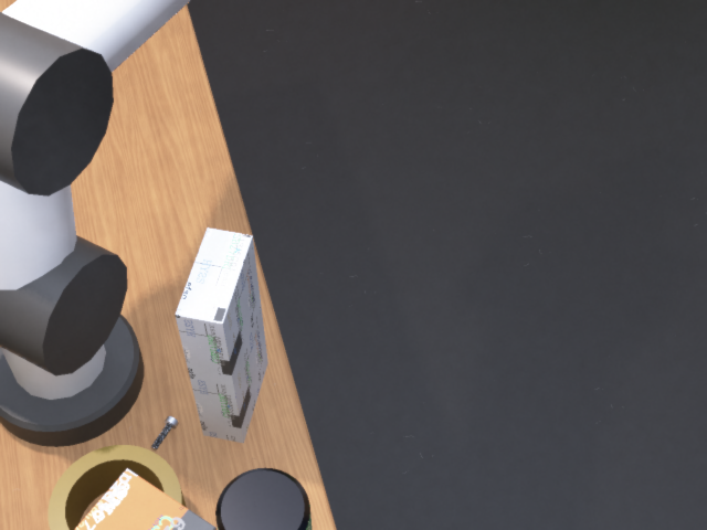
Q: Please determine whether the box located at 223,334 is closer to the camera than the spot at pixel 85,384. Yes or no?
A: yes
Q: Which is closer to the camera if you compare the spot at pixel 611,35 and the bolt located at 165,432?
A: the bolt located at 165,432
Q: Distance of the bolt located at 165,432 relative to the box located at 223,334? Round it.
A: 0.2 m
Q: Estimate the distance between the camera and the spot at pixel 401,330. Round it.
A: 2.1 m
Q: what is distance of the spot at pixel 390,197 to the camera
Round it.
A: 2.3 m
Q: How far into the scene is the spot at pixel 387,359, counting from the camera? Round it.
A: 2.1 m
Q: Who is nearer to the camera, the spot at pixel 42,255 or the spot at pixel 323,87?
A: the spot at pixel 42,255
